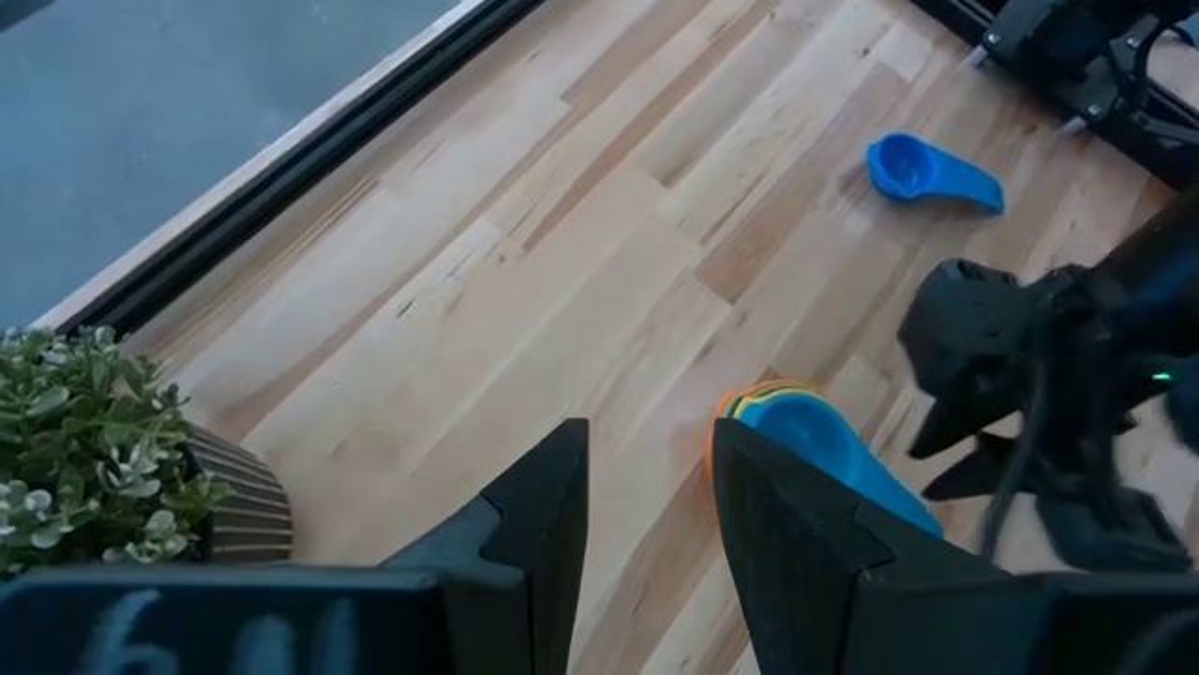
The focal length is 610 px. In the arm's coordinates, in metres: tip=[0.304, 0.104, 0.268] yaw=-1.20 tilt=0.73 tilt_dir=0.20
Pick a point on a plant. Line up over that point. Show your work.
Plant: pixel (94, 450)
Where the gripper would land: (554, 540)
Gap right in the picture ≈ -0.153 m
Gap up in the picture ≈ 0.014 m
Picture right, in the arm's axes = (cos(yaw), sin(yaw)) = (cos(-1.20), sin(-1.20)) = (0.362, -0.932)
Picture up, in the arm's axes = (-sin(yaw), cos(yaw)) = (0.932, 0.362)
Move = gap right × picture right + gap up × picture up = -0.153 × (0.362, -0.932) + 0.014 × (0.932, 0.362) = (-0.042, 0.148) m
Target = tip + move = (0.304, 0.104) + (-0.042, 0.148) = (0.262, 0.252) m
Length of the move = √((-0.042)² + 0.148²) = 0.154 m
Lined up before moving (within 0.02 m)? 0.154 ≥ 0.02, so no
